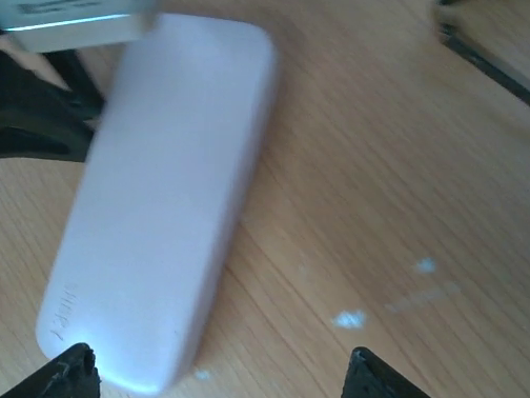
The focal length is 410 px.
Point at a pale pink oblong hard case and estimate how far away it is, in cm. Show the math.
Location: (167, 202)
Edges: (103, 377), (216, 19)
Apparent span = √((216 - 103)² + (377 - 19)²) = 375 px
Actual span ≈ 16.1 cm
Distance from the camera = focal length × actual span / apparent span = 410 × 16.1 / 375 = 17.6 cm
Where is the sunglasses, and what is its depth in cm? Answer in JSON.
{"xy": [493, 65], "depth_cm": 15.9}
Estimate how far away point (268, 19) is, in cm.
20.2
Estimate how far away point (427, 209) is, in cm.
17.4
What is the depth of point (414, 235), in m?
0.174
